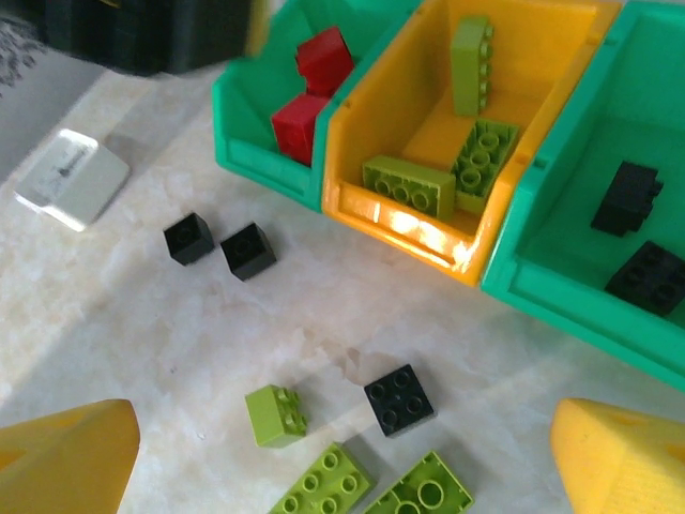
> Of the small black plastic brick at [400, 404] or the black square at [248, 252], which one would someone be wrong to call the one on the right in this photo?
the black square
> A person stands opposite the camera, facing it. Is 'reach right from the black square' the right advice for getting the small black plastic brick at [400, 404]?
no
